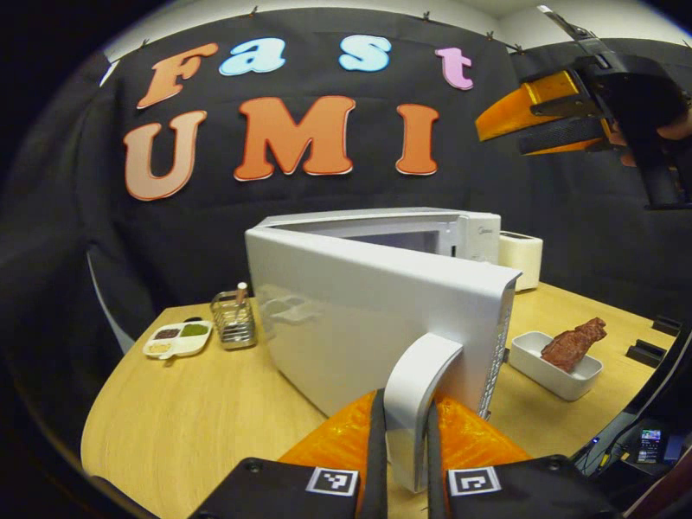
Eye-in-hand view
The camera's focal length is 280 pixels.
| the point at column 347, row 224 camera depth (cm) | 39 |
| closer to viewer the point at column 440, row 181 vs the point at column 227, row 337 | point at column 227, row 337 |
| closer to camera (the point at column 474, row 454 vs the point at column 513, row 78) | point at column 474, row 454 |
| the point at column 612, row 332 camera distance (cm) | 35 |
